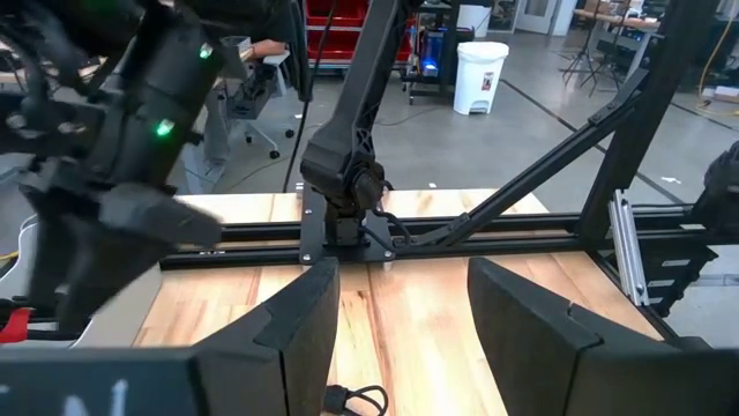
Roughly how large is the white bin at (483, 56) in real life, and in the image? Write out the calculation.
Real span: about 60.8 cm
Opposite edges: (478, 111), (483, 42)
Apparent span = sqrt((483 - 478)^2 + (111 - 42)^2) = 69 px
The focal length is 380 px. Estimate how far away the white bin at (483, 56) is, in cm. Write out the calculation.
Distance = focal length * real span / apparent span = 380 * 60.8 / 69 = 334.8 cm
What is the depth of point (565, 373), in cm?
6.3
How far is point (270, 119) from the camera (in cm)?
300.0
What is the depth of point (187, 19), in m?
0.219
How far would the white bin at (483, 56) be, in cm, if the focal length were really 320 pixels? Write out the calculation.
Distance = focal length * real span / apparent span = 320 * 60.8 / 69 = 282.0 cm
